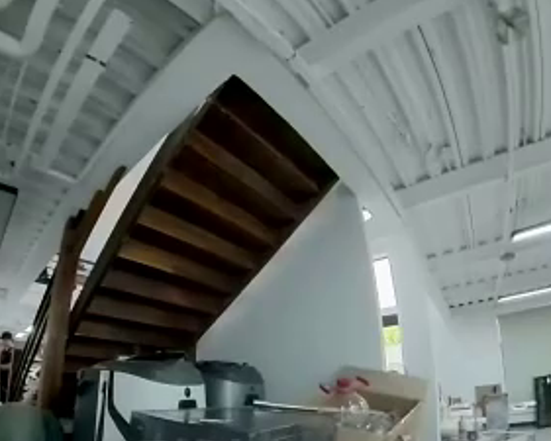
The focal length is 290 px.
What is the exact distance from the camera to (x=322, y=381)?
1909 mm

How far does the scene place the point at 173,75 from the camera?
1394 millimetres

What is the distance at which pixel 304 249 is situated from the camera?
2.42 m

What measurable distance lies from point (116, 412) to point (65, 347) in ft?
4.02

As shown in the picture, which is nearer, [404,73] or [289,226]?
[404,73]

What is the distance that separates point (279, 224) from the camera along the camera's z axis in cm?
249.0

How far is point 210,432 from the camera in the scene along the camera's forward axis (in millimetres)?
607

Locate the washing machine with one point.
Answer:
(230,424)

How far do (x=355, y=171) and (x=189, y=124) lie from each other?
1.18m

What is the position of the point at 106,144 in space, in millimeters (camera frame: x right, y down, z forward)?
(-998, -521, 1657)

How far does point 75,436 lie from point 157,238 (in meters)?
1.38

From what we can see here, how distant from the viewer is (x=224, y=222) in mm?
2093

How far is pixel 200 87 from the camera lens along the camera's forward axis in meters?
1.48

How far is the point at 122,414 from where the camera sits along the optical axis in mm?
1013

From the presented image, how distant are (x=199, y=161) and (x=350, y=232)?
3.998ft

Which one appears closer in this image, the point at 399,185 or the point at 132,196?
the point at 132,196

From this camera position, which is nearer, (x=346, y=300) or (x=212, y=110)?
(x=212, y=110)

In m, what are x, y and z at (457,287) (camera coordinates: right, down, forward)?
(3.239, 0.997, 5.007)
